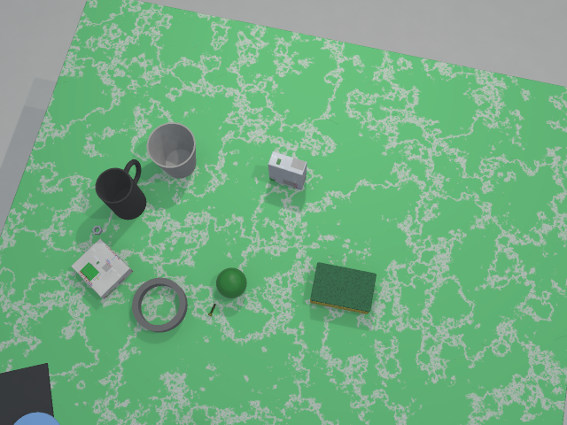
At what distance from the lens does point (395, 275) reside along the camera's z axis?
1.202m

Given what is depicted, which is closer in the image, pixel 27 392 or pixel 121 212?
pixel 27 392

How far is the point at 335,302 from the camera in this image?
3.779 feet

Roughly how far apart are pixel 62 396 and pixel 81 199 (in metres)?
0.371

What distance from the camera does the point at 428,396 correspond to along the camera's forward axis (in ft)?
3.747

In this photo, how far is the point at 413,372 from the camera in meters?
1.154

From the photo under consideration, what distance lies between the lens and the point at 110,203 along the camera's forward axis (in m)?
1.133

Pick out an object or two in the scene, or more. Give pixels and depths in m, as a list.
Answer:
- ball [231, 282]: 1.147 m

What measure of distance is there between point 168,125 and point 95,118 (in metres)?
0.204

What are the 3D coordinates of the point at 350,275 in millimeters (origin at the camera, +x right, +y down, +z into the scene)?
(122, 116, 1165)

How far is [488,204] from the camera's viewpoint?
1.238 metres

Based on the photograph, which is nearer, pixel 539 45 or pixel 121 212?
pixel 121 212

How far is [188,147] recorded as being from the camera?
4.118ft

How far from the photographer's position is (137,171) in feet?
4.012

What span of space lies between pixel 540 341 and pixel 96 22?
109.7 cm

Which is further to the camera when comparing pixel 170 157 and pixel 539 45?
pixel 539 45

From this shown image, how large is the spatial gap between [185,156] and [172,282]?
25.8 cm

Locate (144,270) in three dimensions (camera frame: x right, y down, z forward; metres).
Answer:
(-0.263, 0.110, 1.212)
